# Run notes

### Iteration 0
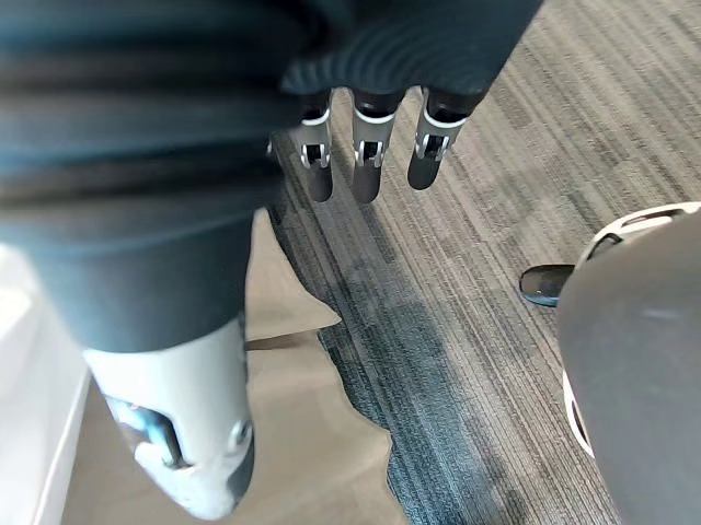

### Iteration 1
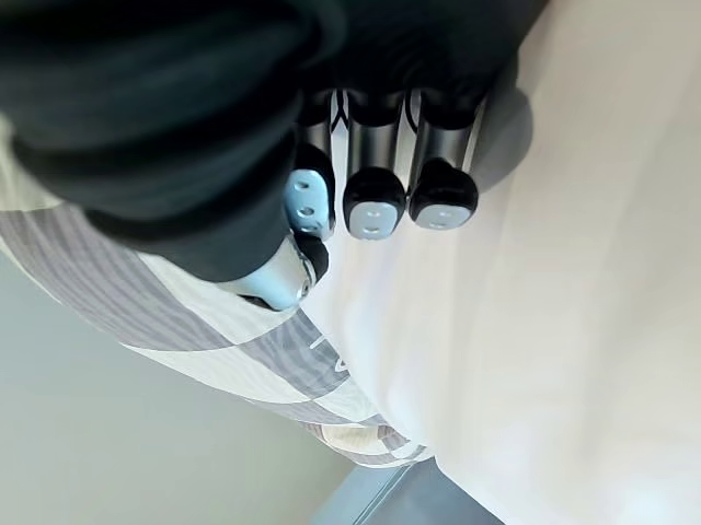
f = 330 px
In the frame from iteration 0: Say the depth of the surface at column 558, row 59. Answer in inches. 22.2 inches
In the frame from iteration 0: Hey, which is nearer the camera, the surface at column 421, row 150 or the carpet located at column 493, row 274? the surface at column 421, row 150
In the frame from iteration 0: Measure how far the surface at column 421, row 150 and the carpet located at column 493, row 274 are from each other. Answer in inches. 18.9 inches
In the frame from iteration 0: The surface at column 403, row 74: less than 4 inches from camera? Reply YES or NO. YES
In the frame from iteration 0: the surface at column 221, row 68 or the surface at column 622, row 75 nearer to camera the surface at column 221, row 68
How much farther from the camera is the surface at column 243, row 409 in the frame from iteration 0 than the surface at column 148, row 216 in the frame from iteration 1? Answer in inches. 1.0 inches
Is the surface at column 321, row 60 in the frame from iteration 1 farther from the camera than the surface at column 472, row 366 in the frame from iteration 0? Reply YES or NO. NO
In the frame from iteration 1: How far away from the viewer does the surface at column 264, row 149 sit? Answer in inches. 2.3 inches
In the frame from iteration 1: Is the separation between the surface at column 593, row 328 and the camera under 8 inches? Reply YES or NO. YES
